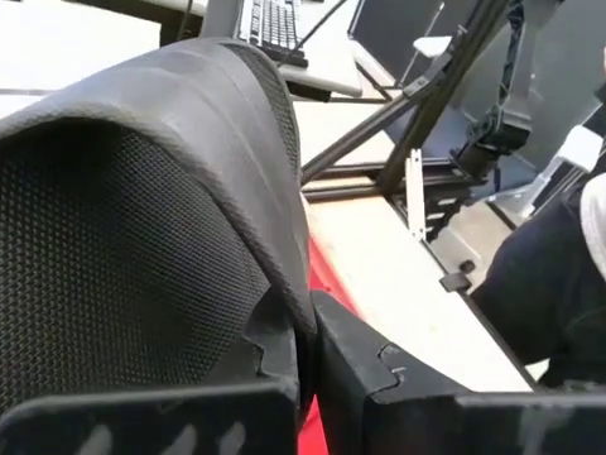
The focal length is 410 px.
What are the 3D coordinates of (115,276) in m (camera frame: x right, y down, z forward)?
(-0.059, 0.015, 0.124)

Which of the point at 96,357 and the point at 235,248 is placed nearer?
the point at 96,357

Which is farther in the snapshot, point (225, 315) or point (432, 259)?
point (432, 259)

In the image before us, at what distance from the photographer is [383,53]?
3.455m

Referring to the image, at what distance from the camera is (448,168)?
882mm

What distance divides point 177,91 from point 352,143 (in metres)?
0.553

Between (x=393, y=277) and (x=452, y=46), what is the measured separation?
1.099ft

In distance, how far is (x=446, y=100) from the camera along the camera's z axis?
64.1 centimetres

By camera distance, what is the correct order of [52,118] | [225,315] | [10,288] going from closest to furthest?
[52,118] → [10,288] → [225,315]

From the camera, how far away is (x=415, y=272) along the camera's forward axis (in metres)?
0.652

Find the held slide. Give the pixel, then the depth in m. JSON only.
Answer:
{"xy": [87, 240], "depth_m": 0.117}

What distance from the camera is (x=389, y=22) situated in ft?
11.060

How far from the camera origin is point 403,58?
3.273 meters

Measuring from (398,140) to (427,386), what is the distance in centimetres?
68.5

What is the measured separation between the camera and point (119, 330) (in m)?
0.123

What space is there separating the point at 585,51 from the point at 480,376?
152.2 centimetres

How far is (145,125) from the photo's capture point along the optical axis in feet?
0.232

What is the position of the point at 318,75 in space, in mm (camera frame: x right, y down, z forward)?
(31, -319, 865)
